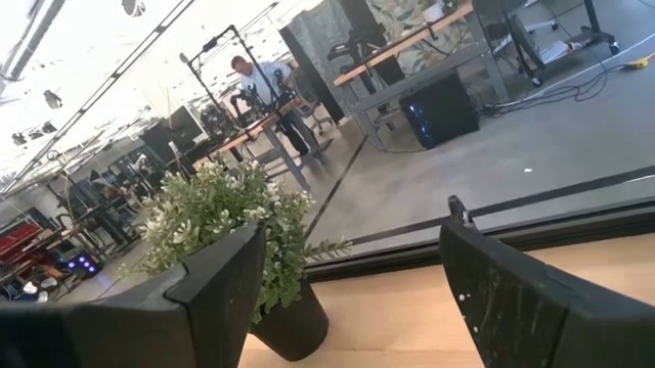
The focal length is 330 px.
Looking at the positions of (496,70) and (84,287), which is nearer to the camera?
(496,70)

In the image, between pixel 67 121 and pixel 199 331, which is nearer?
pixel 199 331

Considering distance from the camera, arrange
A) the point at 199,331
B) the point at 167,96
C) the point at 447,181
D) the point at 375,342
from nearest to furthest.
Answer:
the point at 199,331, the point at 375,342, the point at 447,181, the point at 167,96

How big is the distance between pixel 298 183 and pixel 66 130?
2261 millimetres

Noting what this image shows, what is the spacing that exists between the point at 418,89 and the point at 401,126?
1.516 ft

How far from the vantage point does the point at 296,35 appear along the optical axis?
2.97 m

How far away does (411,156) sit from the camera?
2.37m

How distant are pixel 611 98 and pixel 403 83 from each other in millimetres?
1112

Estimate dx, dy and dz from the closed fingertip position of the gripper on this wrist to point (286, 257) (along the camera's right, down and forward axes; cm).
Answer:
(-4.6, 4.7, 17.8)

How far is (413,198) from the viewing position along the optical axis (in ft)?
6.23

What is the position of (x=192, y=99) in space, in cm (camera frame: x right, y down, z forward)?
(-121.8, -73.9, 299.2)

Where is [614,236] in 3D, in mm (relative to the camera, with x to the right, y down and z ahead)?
(235, 45, 269)

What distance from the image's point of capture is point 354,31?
2382 mm

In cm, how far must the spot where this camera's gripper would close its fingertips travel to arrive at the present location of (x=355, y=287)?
31.1

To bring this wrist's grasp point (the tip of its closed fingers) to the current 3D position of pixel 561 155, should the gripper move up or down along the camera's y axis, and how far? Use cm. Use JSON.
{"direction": "up", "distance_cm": 13.5}

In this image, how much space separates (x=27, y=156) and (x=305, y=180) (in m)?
2.66

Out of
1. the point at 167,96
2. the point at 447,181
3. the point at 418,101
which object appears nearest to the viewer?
the point at 447,181

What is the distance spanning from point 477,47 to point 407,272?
2163mm

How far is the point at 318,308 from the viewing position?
35.5cm

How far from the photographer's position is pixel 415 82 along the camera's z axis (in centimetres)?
220.5

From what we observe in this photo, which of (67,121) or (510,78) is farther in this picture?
(67,121)

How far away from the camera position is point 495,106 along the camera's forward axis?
2.20 meters

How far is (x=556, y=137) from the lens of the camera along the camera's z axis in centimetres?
165.3

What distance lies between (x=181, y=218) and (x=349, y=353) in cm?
20.2

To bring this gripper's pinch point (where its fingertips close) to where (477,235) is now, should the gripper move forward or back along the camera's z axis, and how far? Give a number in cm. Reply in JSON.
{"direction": "back", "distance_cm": 1.8}

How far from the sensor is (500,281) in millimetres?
77

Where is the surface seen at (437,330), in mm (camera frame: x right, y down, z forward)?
(96, 131, 289)
